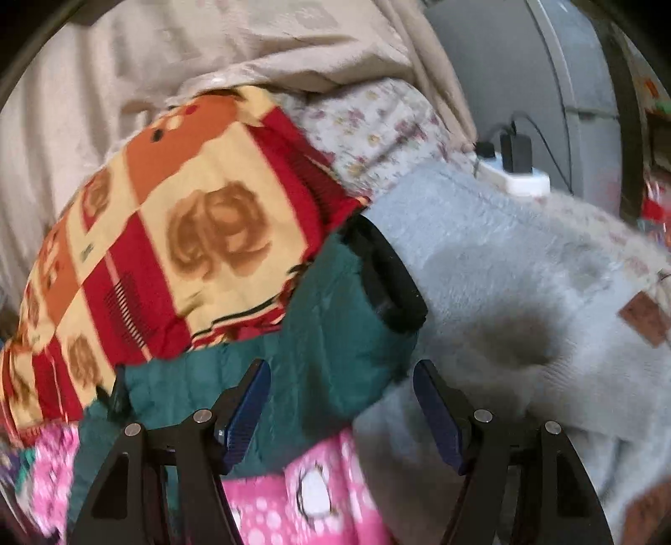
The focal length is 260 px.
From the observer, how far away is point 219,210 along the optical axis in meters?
0.321

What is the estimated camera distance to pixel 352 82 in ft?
1.120

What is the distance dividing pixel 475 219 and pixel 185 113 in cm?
49.5

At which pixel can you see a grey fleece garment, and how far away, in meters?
[524, 268], 0.124 meters

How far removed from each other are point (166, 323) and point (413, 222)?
15.40 inches

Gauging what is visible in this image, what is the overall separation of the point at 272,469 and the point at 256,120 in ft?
1.444

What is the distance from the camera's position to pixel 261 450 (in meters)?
0.208

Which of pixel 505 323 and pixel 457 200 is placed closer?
pixel 505 323

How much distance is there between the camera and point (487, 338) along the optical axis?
0.383 feet

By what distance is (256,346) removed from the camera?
0.261 meters

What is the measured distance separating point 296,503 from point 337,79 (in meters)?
0.562

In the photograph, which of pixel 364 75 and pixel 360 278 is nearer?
pixel 360 278

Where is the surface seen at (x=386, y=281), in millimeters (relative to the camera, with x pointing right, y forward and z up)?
(23, 123, 8)

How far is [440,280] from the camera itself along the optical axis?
169 mm

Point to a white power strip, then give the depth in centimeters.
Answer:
[516, 178], 29.8 centimeters

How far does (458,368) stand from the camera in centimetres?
11.8

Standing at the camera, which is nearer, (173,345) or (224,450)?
(224,450)

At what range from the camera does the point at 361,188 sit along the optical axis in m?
0.348

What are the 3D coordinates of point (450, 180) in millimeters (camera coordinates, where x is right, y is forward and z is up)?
(114, 225, 118)
